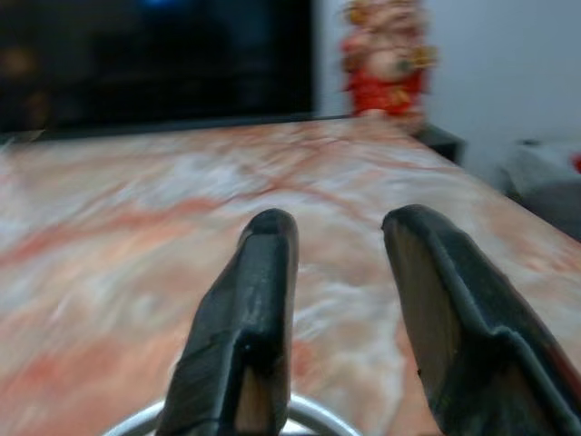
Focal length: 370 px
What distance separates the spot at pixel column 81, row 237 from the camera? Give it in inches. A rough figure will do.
around 17 in

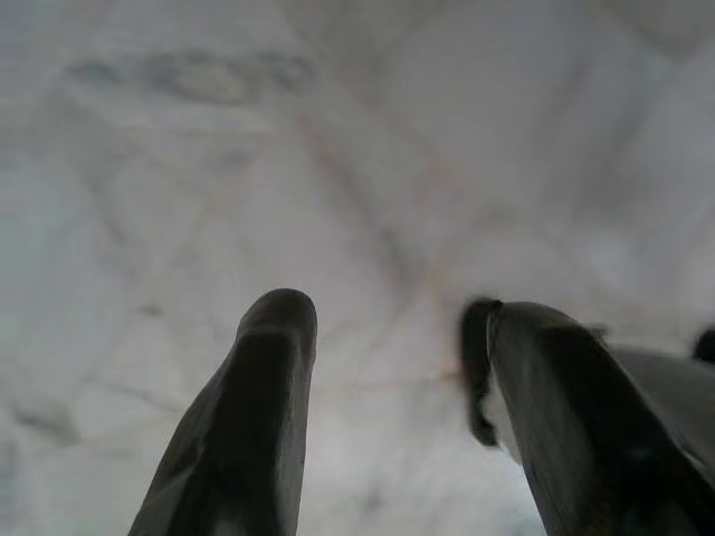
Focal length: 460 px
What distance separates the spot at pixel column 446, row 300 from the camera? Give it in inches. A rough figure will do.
around 25 in

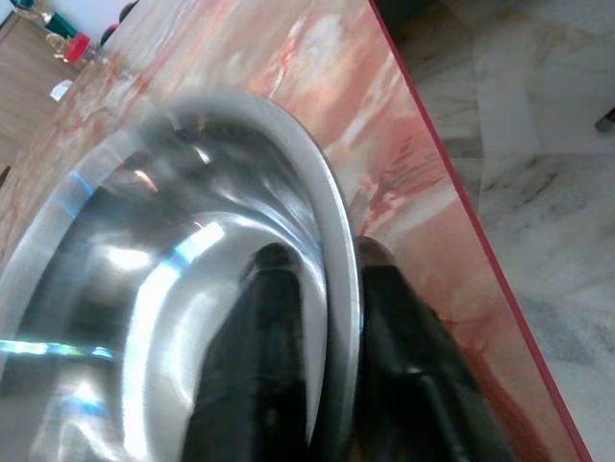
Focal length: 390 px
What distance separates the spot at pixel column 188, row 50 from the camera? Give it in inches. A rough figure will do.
around 16 in

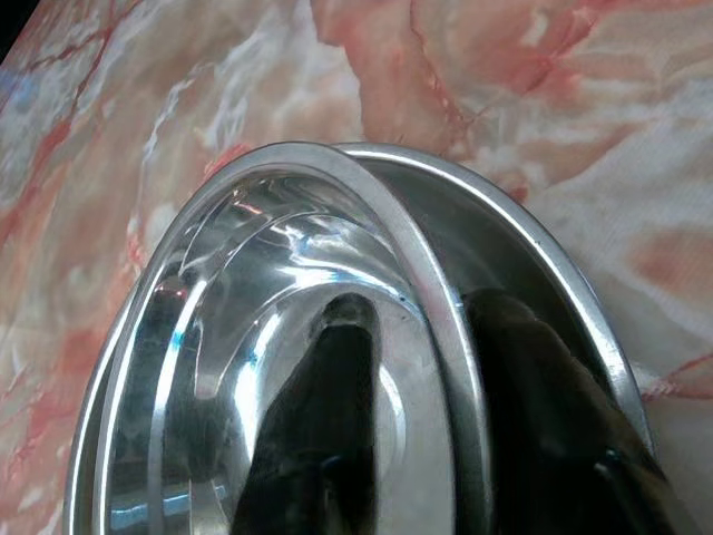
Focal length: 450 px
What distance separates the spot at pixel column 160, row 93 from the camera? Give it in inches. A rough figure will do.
around 12 in

